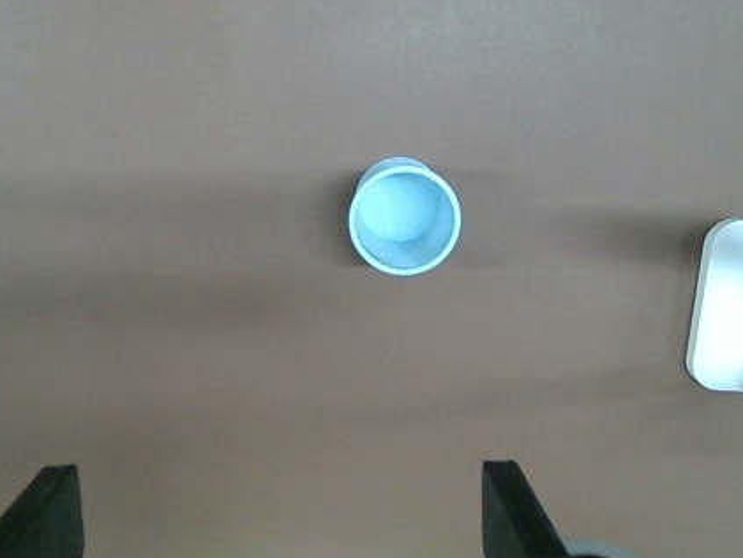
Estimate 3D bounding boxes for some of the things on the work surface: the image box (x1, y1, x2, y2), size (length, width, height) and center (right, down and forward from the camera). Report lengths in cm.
- light blue cup: [349, 157, 461, 275], [9.6, 8.6, 9.5], [2.9, -5.8, 60.2] cm

